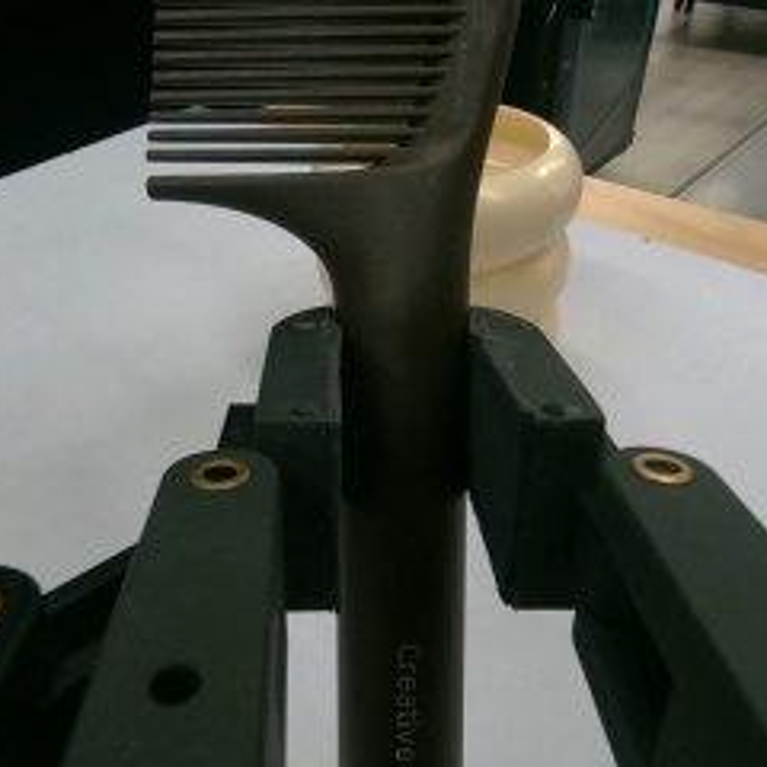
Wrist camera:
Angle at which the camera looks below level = 40 degrees
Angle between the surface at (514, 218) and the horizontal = 80 degrees
